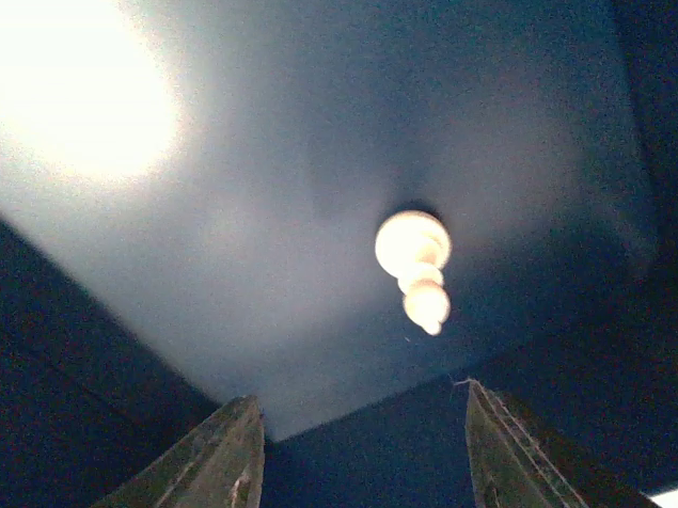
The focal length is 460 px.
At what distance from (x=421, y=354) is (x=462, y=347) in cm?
1.4

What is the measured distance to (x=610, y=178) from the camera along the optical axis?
11.9 cm

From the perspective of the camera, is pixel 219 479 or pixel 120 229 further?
pixel 120 229

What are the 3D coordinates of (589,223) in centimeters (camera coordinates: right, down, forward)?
(7.2, -0.9, 12.7)

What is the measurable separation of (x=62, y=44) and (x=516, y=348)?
14.9 centimetres

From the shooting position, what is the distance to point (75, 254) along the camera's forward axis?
13.1 cm

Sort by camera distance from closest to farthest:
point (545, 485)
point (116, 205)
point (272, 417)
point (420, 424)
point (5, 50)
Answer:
point (545, 485), point (5, 50), point (116, 205), point (420, 424), point (272, 417)

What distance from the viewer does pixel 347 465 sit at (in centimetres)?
14.8

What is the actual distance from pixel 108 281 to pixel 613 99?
0.144 metres

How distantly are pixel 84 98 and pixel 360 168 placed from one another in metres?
0.066

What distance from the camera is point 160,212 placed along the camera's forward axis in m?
0.124

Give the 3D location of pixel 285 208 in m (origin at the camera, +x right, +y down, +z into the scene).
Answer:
(-0.014, -0.012, 0.124)

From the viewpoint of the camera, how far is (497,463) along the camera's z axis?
0.075m

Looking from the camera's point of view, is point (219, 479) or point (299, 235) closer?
point (219, 479)

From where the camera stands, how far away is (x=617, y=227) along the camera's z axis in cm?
12.7

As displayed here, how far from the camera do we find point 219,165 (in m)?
0.117

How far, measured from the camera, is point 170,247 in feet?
0.428

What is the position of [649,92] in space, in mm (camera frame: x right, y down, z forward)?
(71, -37, 100)

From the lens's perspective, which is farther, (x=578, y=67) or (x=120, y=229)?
(x=120, y=229)

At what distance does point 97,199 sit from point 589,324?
0.147m

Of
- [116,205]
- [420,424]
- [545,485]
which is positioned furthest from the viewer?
[420,424]

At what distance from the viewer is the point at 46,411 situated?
0.440ft

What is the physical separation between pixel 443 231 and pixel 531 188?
0.027m
